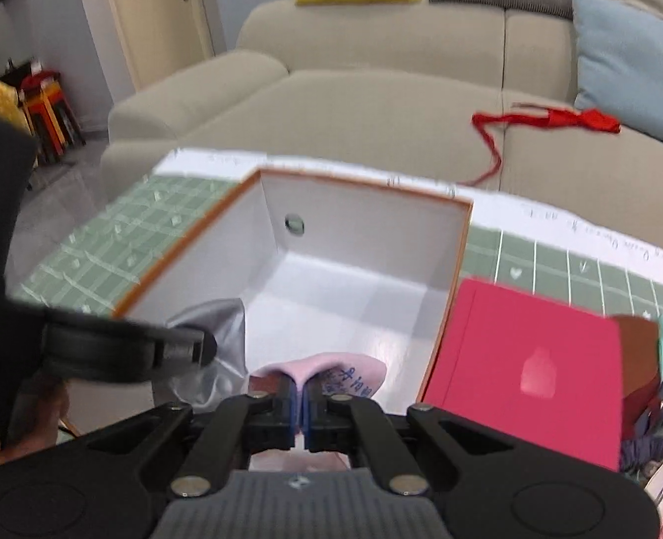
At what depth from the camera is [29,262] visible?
124.1cm

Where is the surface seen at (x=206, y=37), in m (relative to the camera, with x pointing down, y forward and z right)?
(-1.869, 2.415, -0.948)

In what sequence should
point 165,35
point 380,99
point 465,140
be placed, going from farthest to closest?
point 165,35 → point 380,99 → point 465,140

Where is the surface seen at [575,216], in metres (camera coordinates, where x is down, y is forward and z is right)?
(-0.084, 0.464, 0.366)

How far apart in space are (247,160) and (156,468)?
2.044ft

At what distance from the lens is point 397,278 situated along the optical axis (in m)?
0.38

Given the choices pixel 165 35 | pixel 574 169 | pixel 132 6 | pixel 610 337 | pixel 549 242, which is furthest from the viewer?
pixel 165 35

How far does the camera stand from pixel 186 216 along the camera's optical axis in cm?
51.5

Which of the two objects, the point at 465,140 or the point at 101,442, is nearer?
the point at 101,442

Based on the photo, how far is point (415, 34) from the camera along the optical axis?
3.158 feet

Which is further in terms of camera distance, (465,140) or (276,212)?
(465,140)

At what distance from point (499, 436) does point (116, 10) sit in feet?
8.84

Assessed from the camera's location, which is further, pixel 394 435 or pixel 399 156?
pixel 399 156

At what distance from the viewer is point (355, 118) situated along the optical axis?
73.5 cm

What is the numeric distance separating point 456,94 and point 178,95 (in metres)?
0.73

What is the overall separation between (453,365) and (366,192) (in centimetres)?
19.0

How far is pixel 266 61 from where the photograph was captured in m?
1.13

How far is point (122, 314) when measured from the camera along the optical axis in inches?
9.25

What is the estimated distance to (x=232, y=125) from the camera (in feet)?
2.60

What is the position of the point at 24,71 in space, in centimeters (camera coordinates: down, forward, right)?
(-150.8, 170.3, -217.4)

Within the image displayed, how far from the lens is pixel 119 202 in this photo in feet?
1.90

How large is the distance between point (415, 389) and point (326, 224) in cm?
18.2

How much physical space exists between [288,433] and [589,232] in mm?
514
